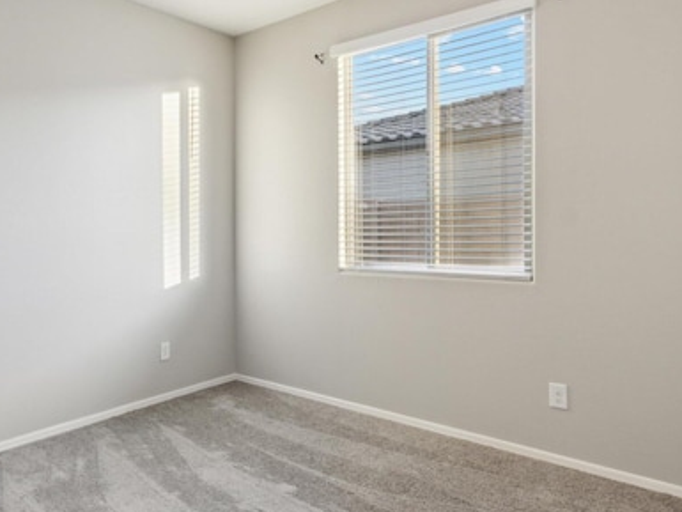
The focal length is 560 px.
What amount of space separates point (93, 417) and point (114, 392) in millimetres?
191

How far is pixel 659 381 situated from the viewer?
8.80 feet

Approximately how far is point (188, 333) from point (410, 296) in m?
1.58

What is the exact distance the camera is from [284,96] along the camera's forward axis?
383 cm

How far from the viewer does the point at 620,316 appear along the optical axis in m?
2.75

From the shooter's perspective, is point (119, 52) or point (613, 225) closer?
point (613, 225)

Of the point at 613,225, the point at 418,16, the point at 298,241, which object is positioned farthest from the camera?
the point at 298,241

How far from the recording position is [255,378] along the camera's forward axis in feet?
13.6

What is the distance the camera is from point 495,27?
300cm

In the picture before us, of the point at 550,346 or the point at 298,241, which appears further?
the point at 298,241

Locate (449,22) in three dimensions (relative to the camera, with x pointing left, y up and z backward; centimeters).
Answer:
(-58, 129, -309)

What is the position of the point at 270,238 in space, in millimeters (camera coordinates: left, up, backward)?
(525, 132, -3977)

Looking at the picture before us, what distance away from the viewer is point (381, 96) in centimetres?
344

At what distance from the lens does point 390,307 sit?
3449mm

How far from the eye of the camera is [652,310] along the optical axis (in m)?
2.68

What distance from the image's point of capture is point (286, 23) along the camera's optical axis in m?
3.79

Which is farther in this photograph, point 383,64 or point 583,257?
point 383,64

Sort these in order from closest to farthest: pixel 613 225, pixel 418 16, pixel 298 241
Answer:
pixel 613 225 < pixel 418 16 < pixel 298 241

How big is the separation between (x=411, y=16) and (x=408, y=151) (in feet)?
2.56

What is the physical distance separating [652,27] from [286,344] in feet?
9.01

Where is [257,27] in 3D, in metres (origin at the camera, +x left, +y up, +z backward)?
(0.61, 1.67, -3.92)

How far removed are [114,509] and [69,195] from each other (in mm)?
1718

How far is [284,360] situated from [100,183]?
5.76 feet
